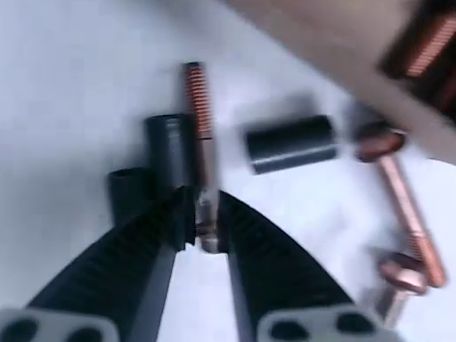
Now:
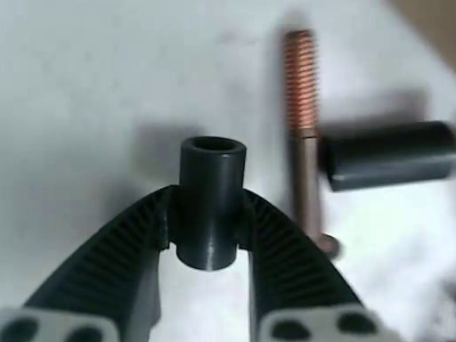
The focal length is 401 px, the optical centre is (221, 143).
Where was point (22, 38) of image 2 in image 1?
[16, 85]
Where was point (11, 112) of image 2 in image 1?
[10, 140]
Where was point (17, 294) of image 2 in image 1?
[21, 288]
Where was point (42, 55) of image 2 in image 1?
[31, 96]
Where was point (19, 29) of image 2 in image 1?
[13, 79]
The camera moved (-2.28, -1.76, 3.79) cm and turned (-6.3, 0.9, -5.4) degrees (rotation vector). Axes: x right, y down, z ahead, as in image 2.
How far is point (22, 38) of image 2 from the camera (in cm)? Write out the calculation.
Same point in image 1: (16, 85)
Lens distortion: small
With the camera's turn undone = (16, 85) rotated by (6.3, -0.9, 5.4) degrees = (11, 18)
Disparity in y = 18 - 38 = -20 px
Pixels from centre = 18 - 143 = -125 px
Depth = (focal length × move down - pixels from centre × move ahead) / disparity = (401 × (-1.76) - (-125) × 3.79) / (-20) = (-705.76 - (-473.75)) / (-20) = -232.01 / (-20) = 11.6 cm
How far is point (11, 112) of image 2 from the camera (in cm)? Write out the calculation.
Same point in image 1: (10, 140)
Lens distortion: small
With the camera's turn undone = (10, 140) rotated by (6.3, -0.9, 5.4) degrees = (3, 75)
Disparity in y = 75 - 112 = -37 px
Pixels from centre = 75 - 143 = -68 px
Depth = (focal length × move down - pixels from centre × move ahead) / disparity = (401 × (-1.76) - (-68) × 3.79) / (-37) = (-705.76 - (-257.72)) / (-37) = -448.04 / (-37) = 12.1 cm
